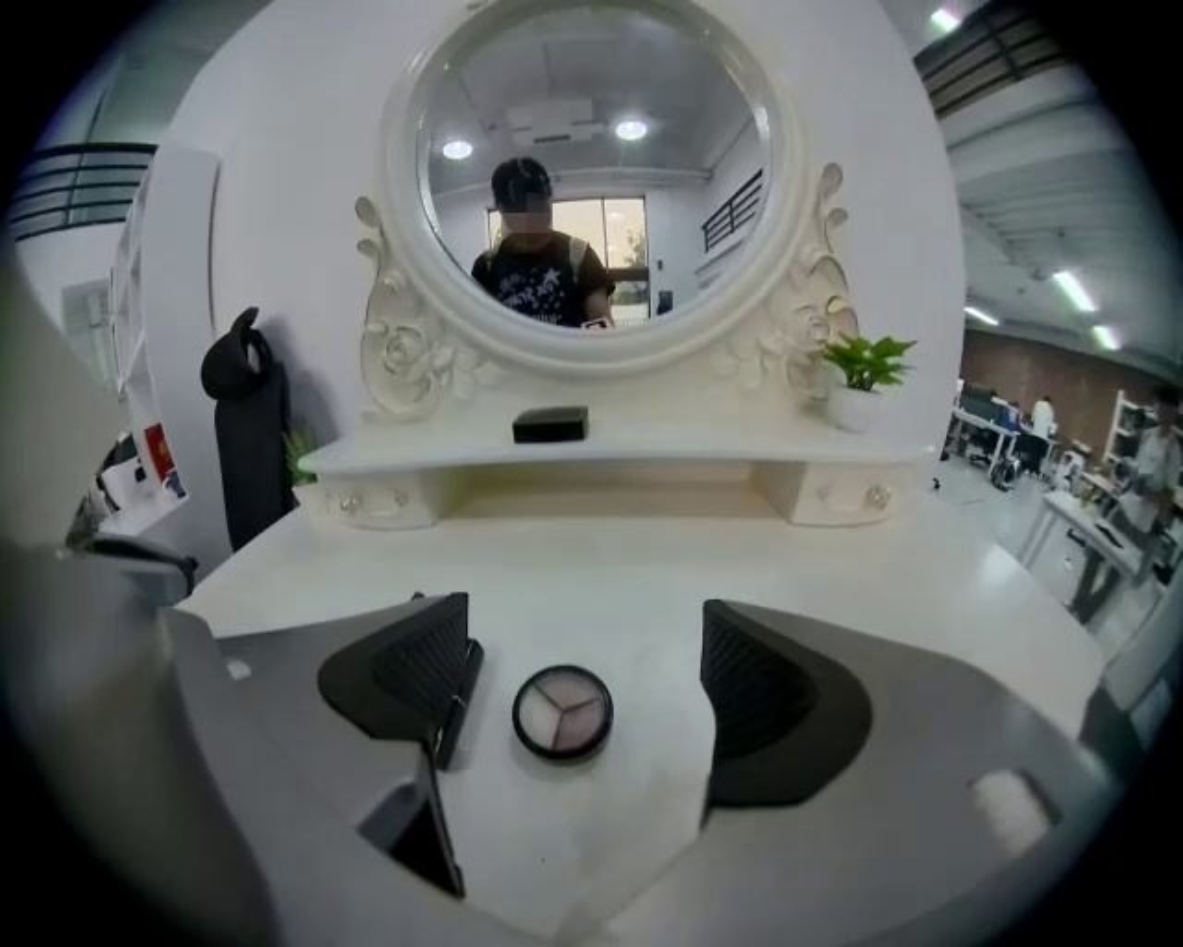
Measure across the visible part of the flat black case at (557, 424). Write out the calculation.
Actual size ≈ 6.6 cm
Edge pixels: (512, 424), (588, 424)
Size in the image = 588 − 512 = 76 px
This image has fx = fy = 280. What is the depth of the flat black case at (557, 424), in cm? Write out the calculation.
Depth = focal length × actual size ÷ size in the image = 280 × 6.6 ÷ 76 = 24.3 cm
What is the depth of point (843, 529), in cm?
22.7
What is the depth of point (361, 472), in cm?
23.5
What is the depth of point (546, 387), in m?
0.320
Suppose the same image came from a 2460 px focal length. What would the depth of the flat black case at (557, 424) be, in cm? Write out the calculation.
Depth = focal length × actual size ÷ size in the image = 2460 × 6.6 ÷ 76 = 213.6 cm
